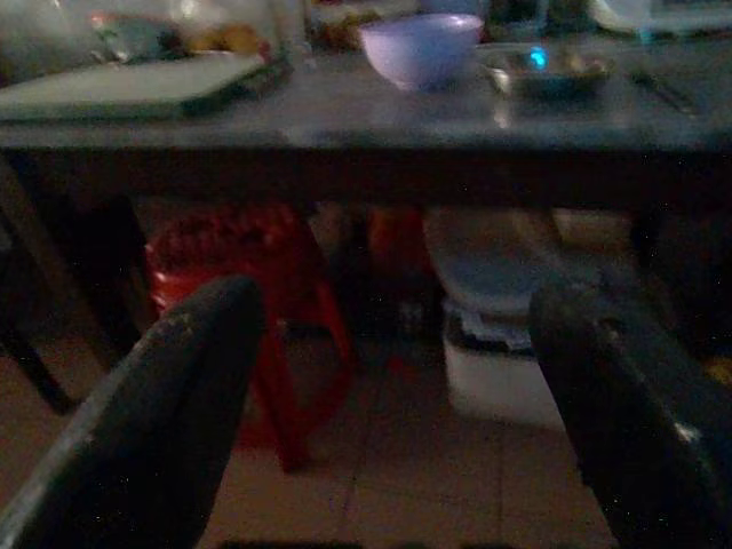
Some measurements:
Tell me how far into the scene the spot at pixel (389, 256) sits, measured from the camera. A rough figure will do. Reply in plain English.
Approximately 0.93 m.

i need the depth for the spot at pixel (395, 400)
A rough figure will do. Reply in plain English.
It's 1.03 m away.

Can you see whether the spot at pixel (512, 356) or the spot at pixel (197, 113) is farther from the camera? Reply in plain English.
That's the spot at pixel (512, 356).

